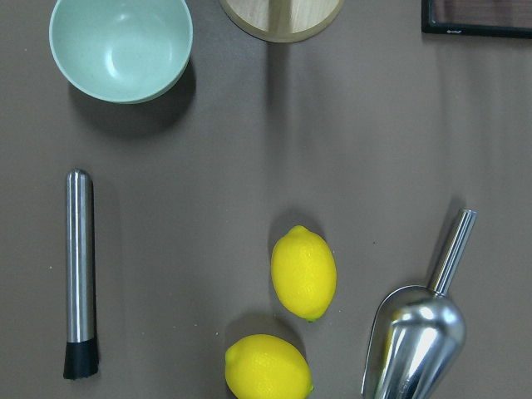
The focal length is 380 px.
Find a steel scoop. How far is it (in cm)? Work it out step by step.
Pixel: (418, 334)
Opposite edges: (385, 298), (459, 311)
Span in the image = √((459 − 385)² + (311 − 298)²) = 75 px
Real span ≈ 7.6 cm
Depth = focal length × real span / span in the image = 380 × 7.6 / 75 = 38.5 cm
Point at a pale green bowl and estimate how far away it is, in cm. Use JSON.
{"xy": [122, 51], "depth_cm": 41.2}
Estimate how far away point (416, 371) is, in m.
0.393
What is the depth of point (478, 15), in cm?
43.5
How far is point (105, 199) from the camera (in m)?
0.410
